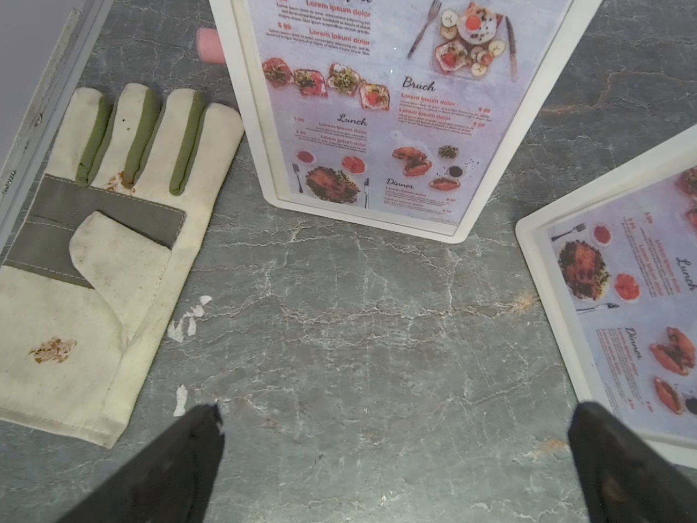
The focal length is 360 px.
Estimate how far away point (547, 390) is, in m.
0.285
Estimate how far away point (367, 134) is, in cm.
22.3
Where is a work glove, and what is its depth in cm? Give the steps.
Pixel: (91, 248)
Opposite edges: (21, 228), (177, 299)
Size in pixels = √((177 - 21)² + (299 - 228)²) = 171 px
Physical size ≈ 13.6 cm
Distance from the camera = focal length · physical size / size in pixels = 360 · 13.6 / 171 = 28.6 cm
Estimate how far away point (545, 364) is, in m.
0.290
